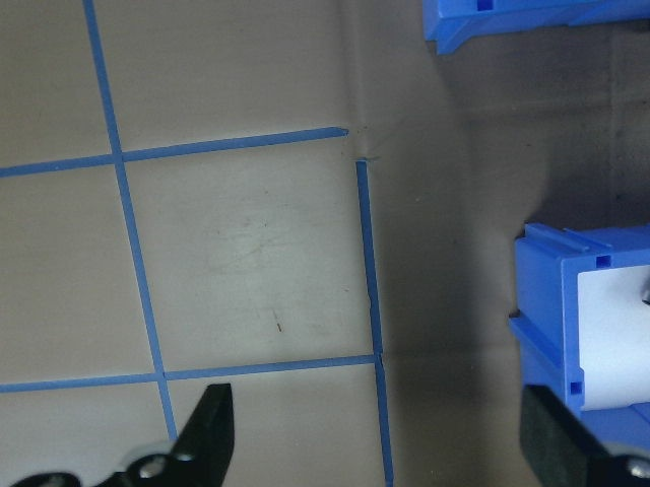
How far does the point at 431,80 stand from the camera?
440 mm

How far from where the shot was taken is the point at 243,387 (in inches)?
20.37

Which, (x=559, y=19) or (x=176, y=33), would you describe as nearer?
(x=559, y=19)

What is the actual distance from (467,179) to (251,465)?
396 millimetres

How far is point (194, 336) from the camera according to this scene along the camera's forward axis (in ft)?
1.665

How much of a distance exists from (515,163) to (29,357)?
0.557 metres

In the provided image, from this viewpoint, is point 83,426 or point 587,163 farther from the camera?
point 83,426

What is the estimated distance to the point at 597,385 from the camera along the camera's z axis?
0.467 meters

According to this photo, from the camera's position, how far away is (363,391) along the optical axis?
511 mm

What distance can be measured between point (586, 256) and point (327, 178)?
0.238 meters

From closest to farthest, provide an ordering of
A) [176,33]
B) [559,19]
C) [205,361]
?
1. [559,19]
2. [176,33]
3. [205,361]

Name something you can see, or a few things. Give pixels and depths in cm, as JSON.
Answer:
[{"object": "box", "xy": [554, 325], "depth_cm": 38.1}]

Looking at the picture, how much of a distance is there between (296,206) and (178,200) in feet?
0.394

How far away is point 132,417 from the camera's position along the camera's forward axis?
1.747 feet

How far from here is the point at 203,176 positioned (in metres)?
0.471

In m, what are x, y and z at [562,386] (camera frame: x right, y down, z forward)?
(0.181, 0.110, 0.364)

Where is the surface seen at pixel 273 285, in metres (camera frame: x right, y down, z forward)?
(-0.058, 0.044, 0.491)

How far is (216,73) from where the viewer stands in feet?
1.474
